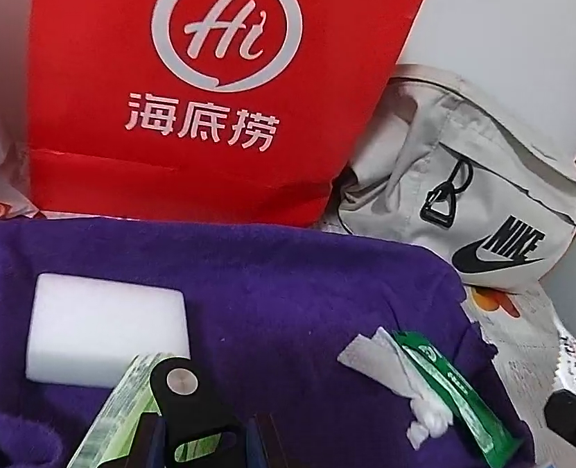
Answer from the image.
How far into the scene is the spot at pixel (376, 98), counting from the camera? approximately 284 mm
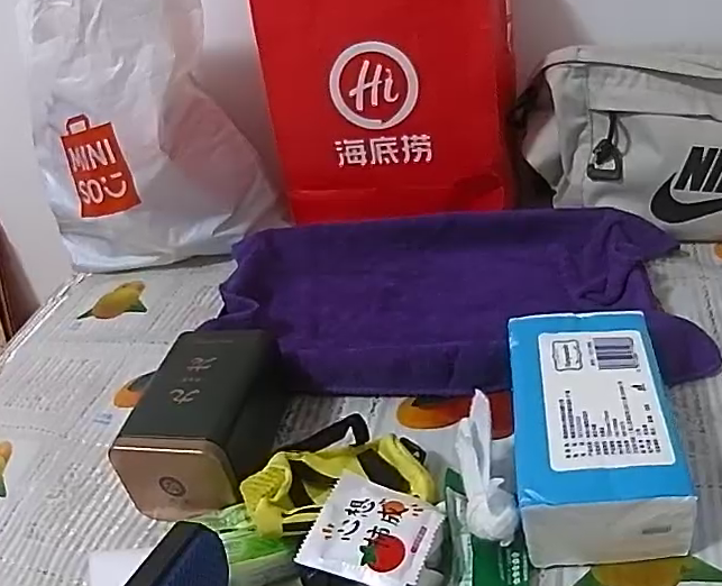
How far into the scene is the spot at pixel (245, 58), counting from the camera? approximately 770 mm
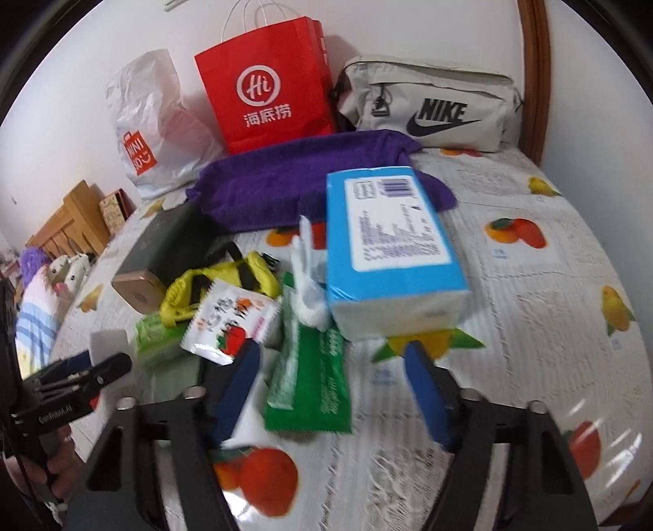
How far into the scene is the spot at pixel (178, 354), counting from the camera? approximately 186 mm
